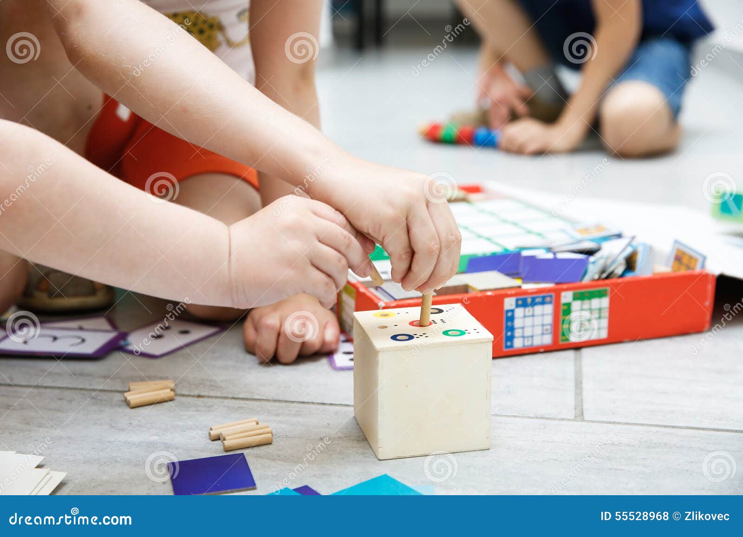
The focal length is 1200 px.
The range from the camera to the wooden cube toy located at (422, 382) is 75.4 centimetres.
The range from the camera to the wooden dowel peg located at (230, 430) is 78.4 centimetres.
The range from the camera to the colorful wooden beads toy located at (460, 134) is 164.9 centimetres.
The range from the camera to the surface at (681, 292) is 92.9 centimetres.
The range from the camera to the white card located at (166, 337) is 93.9 centimetres.
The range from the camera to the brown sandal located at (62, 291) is 99.2 centimetres.
